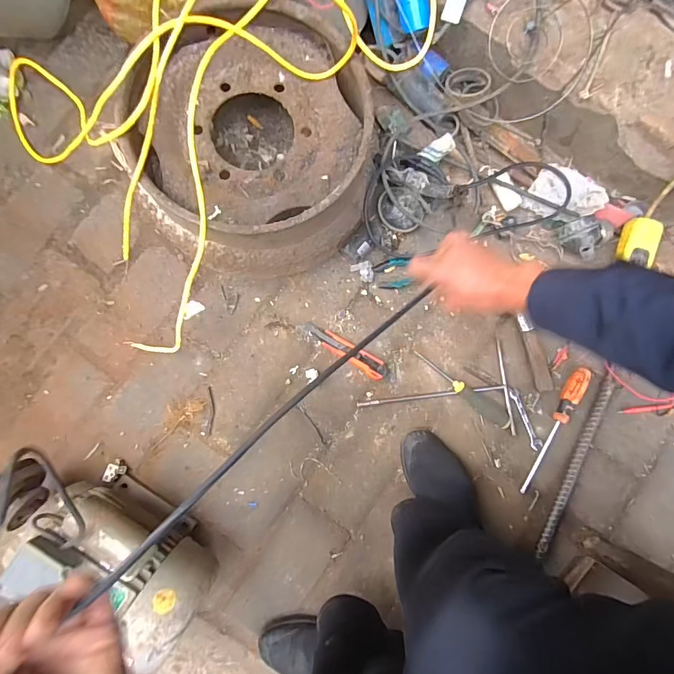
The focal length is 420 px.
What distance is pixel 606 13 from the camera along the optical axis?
702 millimetres

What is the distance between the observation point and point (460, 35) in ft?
2.482

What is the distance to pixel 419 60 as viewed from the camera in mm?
736

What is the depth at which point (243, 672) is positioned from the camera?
73.3 centimetres

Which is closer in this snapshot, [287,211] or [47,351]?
[287,211]

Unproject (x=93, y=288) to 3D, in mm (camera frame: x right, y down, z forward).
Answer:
(-445, -88, 783)

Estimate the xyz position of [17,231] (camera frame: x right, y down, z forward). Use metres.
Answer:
(-0.582, -0.192, 0.789)

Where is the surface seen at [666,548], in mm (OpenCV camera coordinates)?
(593, 380, 733)

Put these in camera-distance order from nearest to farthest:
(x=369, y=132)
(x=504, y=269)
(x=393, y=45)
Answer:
1. (x=504, y=269)
2. (x=369, y=132)
3. (x=393, y=45)

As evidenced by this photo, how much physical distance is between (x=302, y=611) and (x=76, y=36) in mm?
1162

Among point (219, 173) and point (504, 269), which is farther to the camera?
point (219, 173)

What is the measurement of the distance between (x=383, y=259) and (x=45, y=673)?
0.708 metres

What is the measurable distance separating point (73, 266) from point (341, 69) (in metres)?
0.589

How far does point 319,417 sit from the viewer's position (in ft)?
2.523

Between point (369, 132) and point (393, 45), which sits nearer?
point (369, 132)

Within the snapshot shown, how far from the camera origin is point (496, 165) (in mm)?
828

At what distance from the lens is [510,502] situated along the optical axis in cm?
75.4

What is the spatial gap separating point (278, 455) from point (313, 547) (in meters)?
0.174

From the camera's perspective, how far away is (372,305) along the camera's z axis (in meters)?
0.795

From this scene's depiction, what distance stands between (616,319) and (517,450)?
0.475 meters

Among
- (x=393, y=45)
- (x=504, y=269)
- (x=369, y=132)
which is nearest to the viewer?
(x=504, y=269)

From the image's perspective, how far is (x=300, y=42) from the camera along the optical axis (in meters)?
0.735

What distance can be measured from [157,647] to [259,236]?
0.598m
